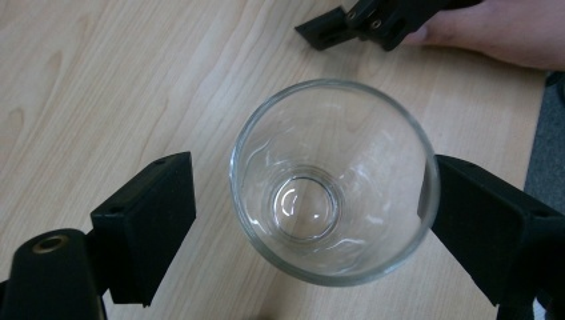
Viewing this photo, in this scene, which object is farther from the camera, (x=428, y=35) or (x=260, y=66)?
(x=260, y=66)

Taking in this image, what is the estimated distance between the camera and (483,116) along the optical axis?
211 mm

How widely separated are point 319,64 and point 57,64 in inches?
7.71

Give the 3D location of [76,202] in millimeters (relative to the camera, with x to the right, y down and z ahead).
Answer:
(-136, 28, 190)

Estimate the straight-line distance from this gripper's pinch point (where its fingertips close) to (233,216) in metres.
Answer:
0.092

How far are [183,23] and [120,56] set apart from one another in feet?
0.177

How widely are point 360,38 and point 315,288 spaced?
16.1 centimetres

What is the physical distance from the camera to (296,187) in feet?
0.626

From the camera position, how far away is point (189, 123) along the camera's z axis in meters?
0.205

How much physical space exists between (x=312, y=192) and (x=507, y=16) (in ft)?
0.524

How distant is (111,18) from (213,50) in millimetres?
87

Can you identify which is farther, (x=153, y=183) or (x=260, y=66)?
(x=260, y=66)

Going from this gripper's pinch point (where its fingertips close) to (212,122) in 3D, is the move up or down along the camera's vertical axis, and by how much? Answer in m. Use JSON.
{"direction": "up", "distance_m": 0.035}

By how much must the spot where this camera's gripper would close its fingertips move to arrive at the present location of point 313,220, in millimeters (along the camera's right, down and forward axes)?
(10, 31, 73)

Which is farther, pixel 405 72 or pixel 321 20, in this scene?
pixel 405 72

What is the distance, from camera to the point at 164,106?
0.682ft

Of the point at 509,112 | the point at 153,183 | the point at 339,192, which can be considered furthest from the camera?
the point at 509,112

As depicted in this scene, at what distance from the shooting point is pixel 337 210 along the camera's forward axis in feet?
0.602

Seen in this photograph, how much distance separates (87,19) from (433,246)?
30.4 cm

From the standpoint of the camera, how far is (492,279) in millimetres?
72

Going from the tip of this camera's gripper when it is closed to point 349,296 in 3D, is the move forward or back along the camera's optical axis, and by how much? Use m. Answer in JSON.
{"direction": "forward", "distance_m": 0.065}

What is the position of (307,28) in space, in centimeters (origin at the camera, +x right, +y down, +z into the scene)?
(1.7, -9.0, 19.8)

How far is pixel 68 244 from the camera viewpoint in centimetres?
6.2

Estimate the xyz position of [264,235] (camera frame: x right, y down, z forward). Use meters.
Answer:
(-0.011, 0.047, 0.181)

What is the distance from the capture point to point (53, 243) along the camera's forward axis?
0.063 m

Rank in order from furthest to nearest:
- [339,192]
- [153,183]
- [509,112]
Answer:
[509,112] → [339,192] → [153,183]

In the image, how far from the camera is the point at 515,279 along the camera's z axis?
67 mm
